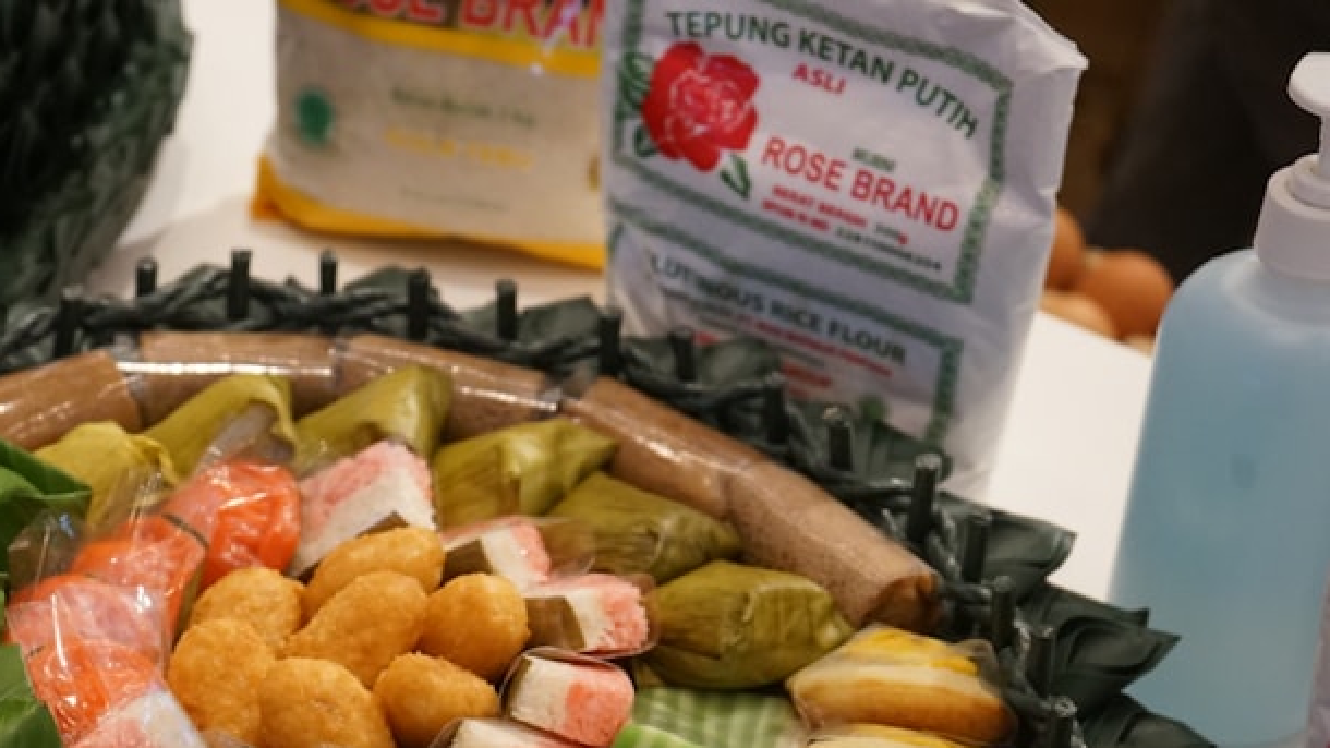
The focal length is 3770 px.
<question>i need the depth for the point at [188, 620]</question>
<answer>About 92.7 centimetres from the camera.</answer>
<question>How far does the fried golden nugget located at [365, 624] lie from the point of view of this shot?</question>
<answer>I'd estimate 89.9 centimetres.</answer>
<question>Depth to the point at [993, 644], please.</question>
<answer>Roughly 89.1 centimetres from the viewpoint.</answer>
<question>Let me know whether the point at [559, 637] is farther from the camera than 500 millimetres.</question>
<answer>Yes.</answer>
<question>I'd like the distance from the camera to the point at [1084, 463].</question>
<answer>Looks like 107.6 centimetres.</answer>
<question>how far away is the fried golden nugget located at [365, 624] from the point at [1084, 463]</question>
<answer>28.0 centimetres or so.</answer>
